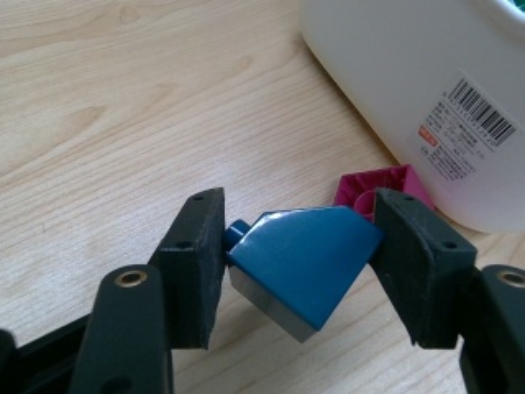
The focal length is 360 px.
Jaw opening for the blue block at x=299, y=256?
A) 0.8 cm B) 1.5 cm C) 0.4 cm D) 2.8 cm

D)

Quick one: depth of the blue block at x=299, y=256?
A) 20.0 cm B) 13.3 cm C) 8.8 cm

C)

